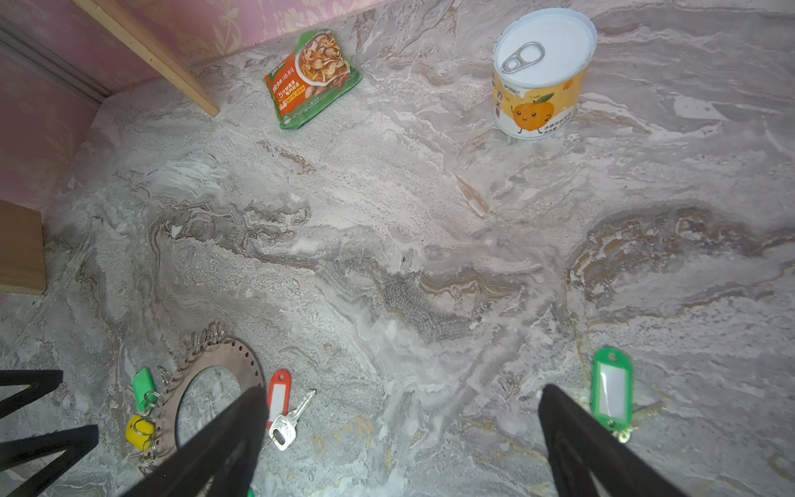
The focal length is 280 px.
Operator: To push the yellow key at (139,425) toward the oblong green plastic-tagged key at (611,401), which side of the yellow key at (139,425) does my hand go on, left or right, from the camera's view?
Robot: left
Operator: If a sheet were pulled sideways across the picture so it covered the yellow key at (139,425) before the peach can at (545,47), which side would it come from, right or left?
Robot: left
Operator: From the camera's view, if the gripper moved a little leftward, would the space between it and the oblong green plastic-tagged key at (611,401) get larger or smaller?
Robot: larger
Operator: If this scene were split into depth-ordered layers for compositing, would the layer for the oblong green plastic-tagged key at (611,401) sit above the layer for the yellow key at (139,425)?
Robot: yes
